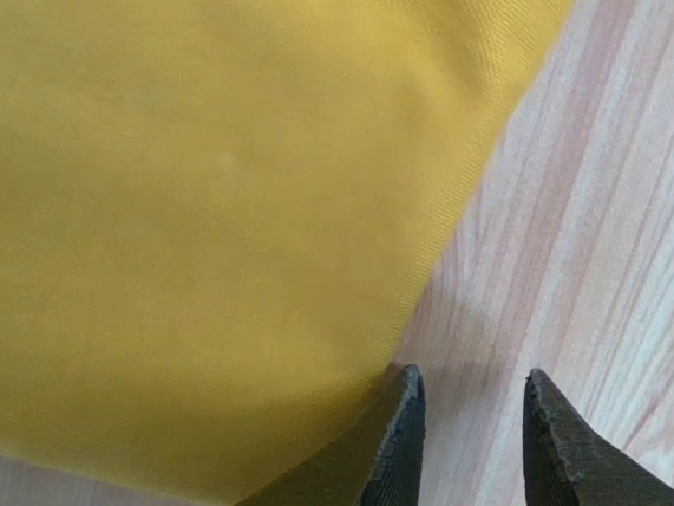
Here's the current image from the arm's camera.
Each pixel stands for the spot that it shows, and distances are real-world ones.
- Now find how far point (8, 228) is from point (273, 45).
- Measured point to point, point (273, 45) and point (8, 228) are 4.9 cm apart.
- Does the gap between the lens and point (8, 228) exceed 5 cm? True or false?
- true
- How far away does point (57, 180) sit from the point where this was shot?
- The camera is separated from point (57, 180) by 12.7 cm.
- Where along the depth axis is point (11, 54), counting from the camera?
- Point (11, 54) appears at a camera distance of 12.3 cm.
